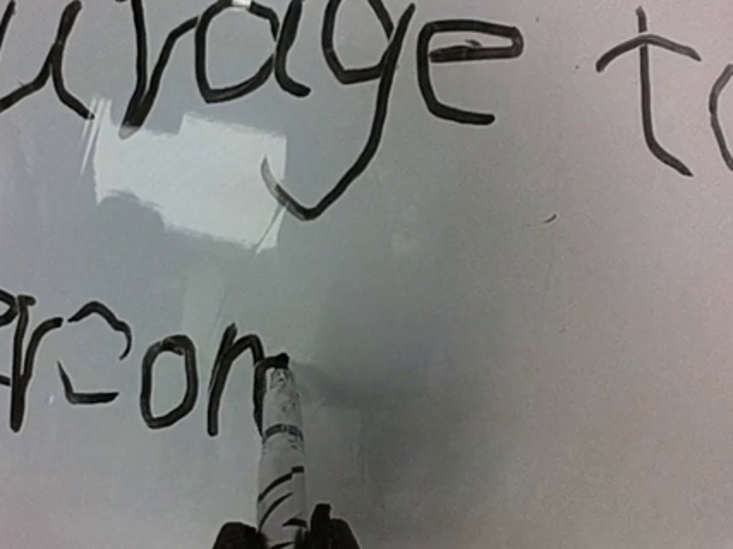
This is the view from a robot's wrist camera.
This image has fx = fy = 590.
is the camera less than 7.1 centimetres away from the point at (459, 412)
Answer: No.
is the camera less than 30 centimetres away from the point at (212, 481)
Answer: Yes.
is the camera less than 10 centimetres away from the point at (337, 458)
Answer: No.
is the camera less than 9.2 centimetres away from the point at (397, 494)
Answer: No.
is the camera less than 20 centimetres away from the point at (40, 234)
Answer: Yes.
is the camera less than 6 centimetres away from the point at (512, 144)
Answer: No.
